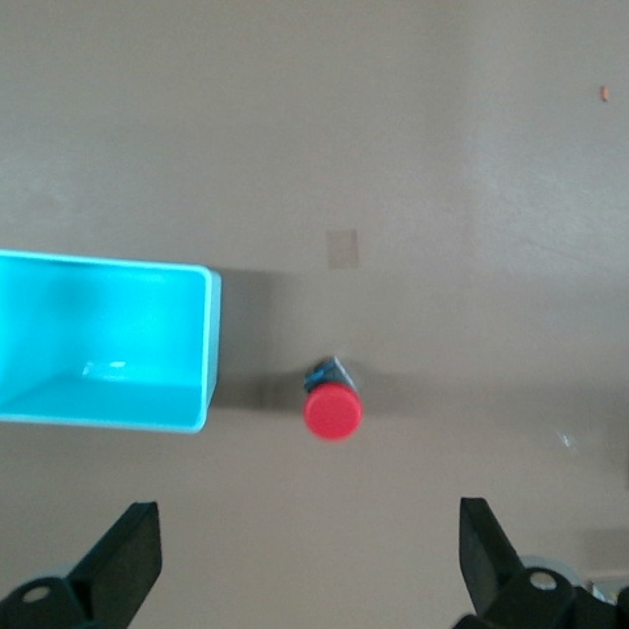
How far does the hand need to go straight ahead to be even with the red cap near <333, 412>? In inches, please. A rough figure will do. ~6 inches
